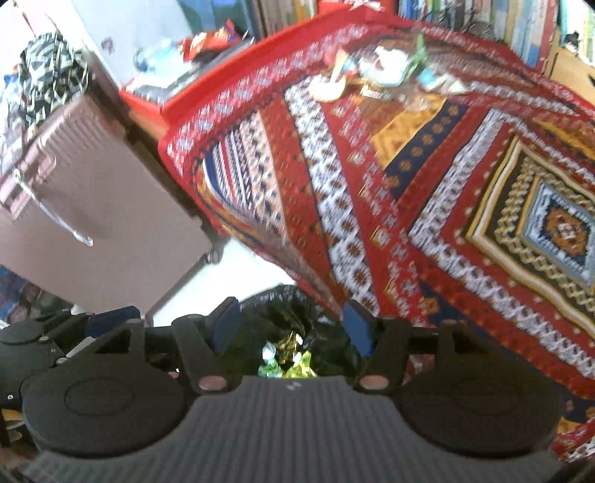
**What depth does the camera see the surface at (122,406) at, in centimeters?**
4.2 centimeters, roughly.

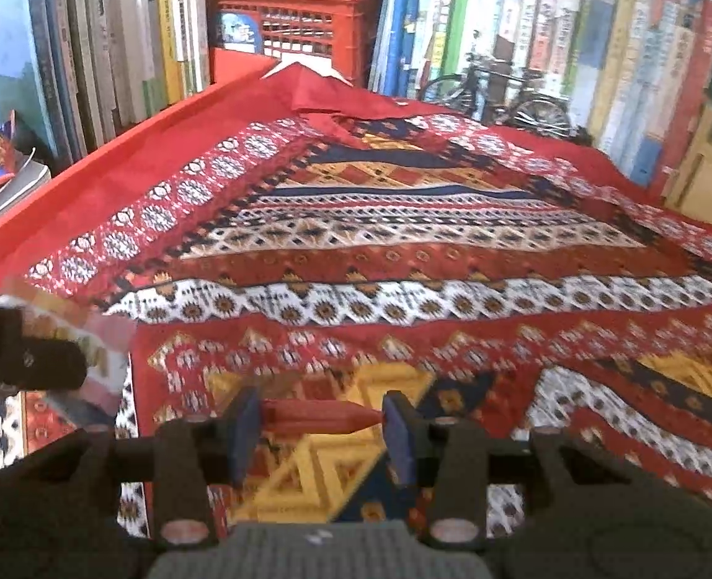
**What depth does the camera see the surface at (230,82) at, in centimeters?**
45.0 centimeters, roughly.

